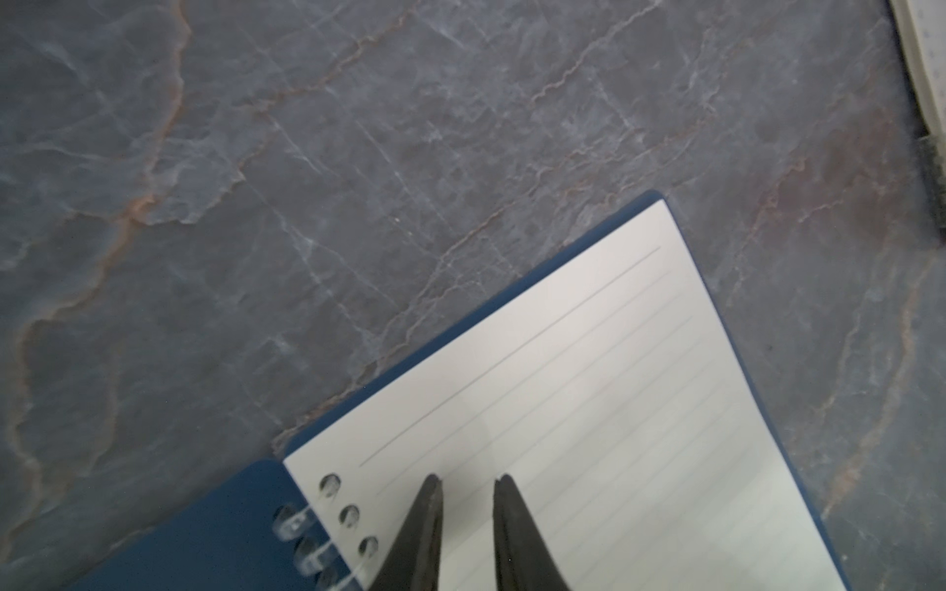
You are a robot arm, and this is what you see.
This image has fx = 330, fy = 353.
Query: Would the hand remain short of the lined page at (592, 395) following a 4 cm forward move along its axis? True or false?
Result: false
Query: From the wrist camera's point of view, how high or low is the lined page at (592, 395) relative to the gripper's aim, in cm?
Result: up: 0.9
Query: From the wrist camera, does the lined page at (592, 395) show up left or right of the gripper?
Result: right
